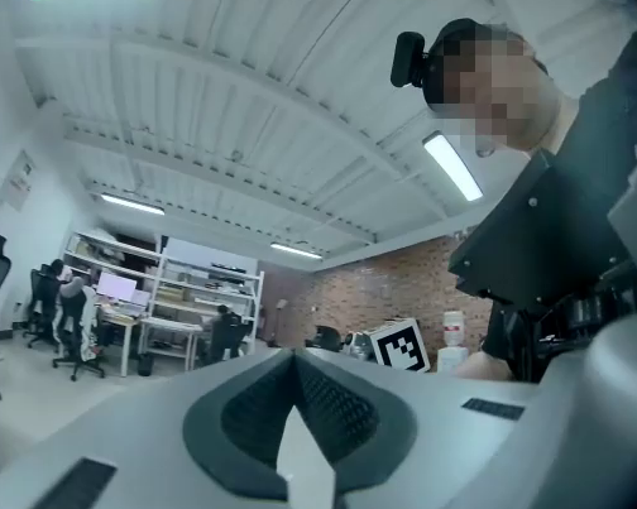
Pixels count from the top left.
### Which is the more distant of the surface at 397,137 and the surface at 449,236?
surface at 449,236

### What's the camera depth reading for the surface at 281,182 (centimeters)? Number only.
292

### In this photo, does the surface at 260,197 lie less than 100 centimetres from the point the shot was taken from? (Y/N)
N

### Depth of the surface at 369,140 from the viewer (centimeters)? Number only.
204

